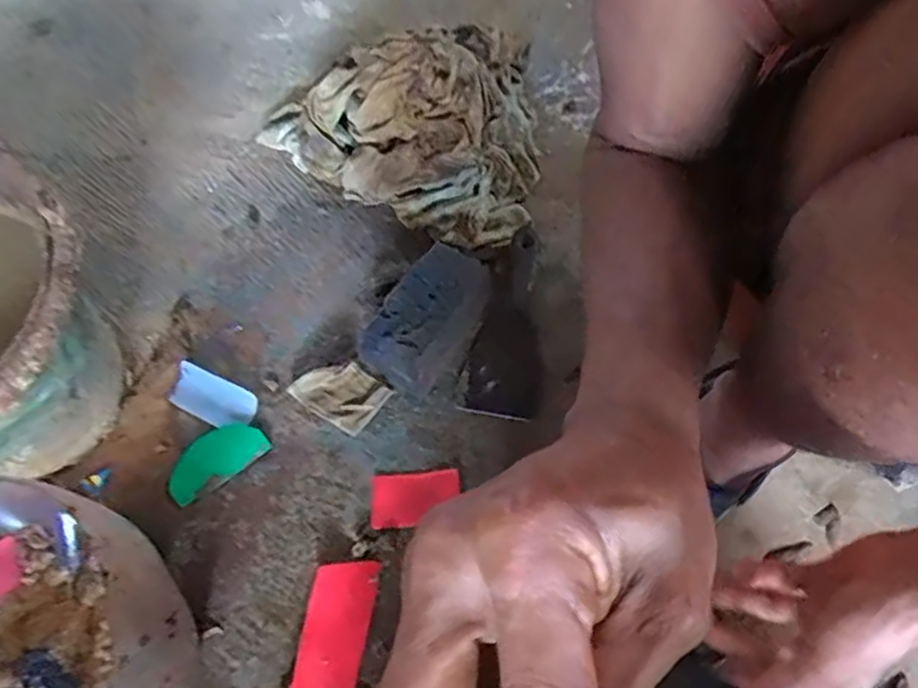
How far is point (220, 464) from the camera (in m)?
0.556
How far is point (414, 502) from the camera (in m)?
0.550
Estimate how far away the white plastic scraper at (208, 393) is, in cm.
57.3
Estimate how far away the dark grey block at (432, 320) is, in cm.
58.4
